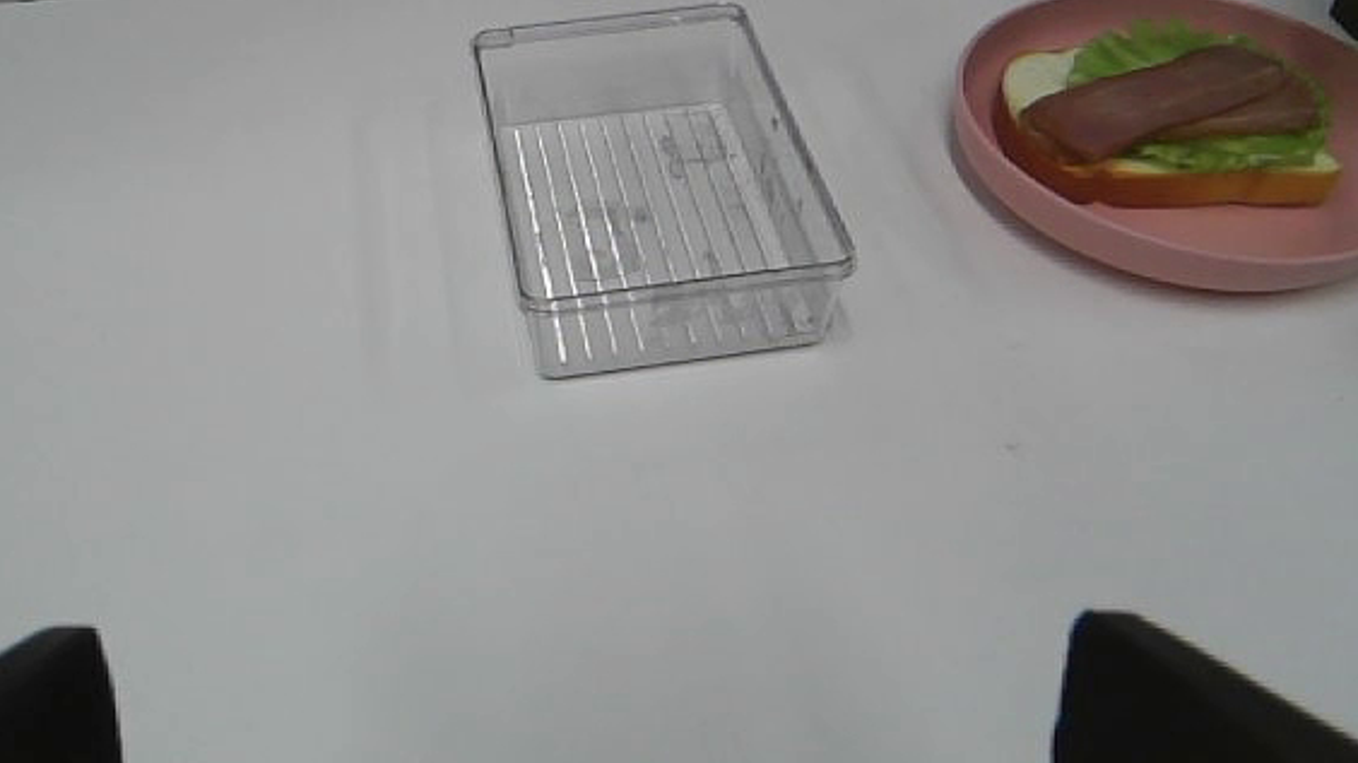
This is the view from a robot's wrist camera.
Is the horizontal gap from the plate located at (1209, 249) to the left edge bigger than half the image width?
yes
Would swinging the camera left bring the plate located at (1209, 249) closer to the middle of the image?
no
